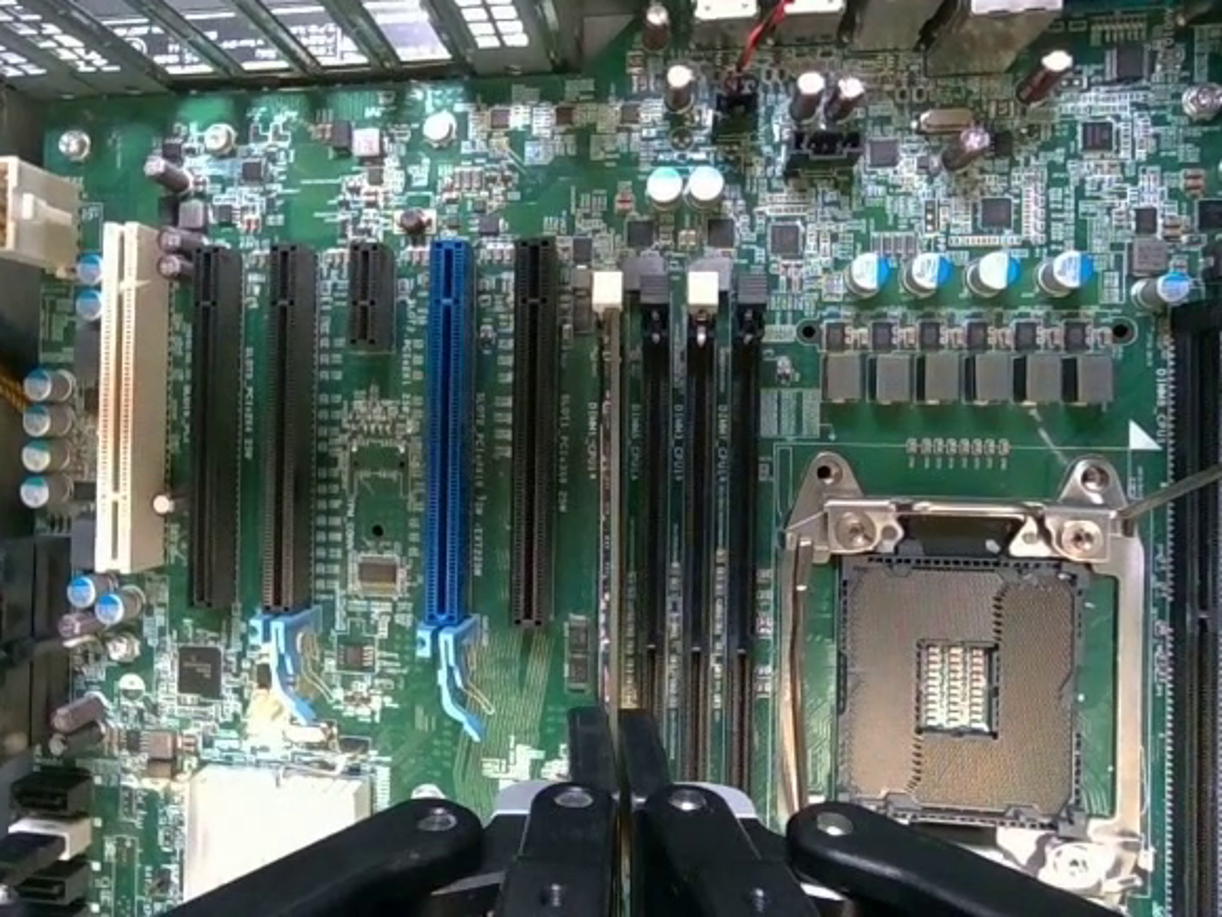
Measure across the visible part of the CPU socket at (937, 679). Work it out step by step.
True span ≈ 7.8 cm
Edge pixels: (778, 679), (1142, 679)
Span in the image = 1142 - 778 = 364 px
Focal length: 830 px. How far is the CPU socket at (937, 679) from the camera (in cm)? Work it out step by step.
Distance = focal length × true span / span in the image = 830 × 7.8 / 364 = 17.8 cm
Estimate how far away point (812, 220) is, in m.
0.192
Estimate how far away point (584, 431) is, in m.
0.198
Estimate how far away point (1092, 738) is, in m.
0.180
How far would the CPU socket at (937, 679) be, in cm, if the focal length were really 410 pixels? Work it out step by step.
Distance = focal length × true span / span in the image = 410 × 7.8 / 364 = 8.8 cm
